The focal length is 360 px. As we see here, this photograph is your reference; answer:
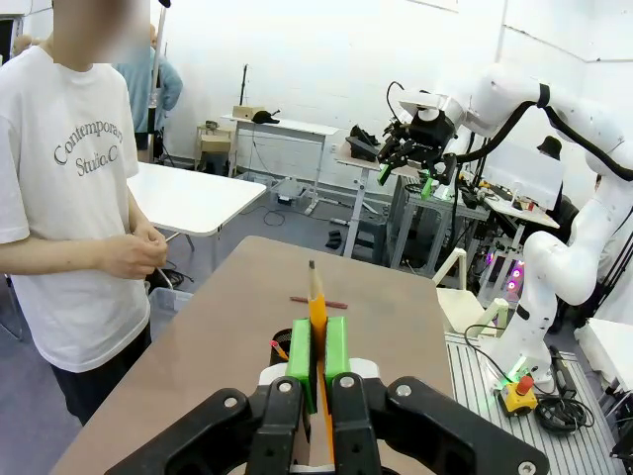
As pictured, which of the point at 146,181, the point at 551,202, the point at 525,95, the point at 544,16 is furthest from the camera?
the point at 544,16

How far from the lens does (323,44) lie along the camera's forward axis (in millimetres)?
3867

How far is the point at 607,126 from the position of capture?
550mm

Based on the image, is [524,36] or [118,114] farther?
[524,36]

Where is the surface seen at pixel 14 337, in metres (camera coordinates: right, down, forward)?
(-1.751, 0.535, 1.494)

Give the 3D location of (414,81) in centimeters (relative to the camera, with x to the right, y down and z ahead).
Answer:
(118.1, -197.4, 391.4)

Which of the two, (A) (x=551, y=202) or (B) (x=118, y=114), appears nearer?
(B) (x=118, y=114)

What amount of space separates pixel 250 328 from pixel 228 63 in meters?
4.291

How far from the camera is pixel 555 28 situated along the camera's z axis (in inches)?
129.00

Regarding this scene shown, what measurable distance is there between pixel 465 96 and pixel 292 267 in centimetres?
62.2

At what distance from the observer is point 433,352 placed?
75.3 cm

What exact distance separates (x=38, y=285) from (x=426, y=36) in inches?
175.45

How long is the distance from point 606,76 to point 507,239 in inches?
109.02

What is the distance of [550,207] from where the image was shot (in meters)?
2.244

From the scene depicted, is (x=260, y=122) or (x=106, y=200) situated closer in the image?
(x=106, y=200)

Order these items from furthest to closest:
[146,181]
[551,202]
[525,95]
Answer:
[551,202], [146,181], [525,95]

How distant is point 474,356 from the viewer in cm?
95.1

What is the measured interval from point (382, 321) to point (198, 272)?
6.690 feet

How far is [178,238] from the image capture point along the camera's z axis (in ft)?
9.680

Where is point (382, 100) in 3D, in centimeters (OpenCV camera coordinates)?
(79.2, -175.8, 406.7)

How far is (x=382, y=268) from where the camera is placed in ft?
3.500

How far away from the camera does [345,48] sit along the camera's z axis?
12.675 ft

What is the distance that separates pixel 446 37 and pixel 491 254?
9.098 ft
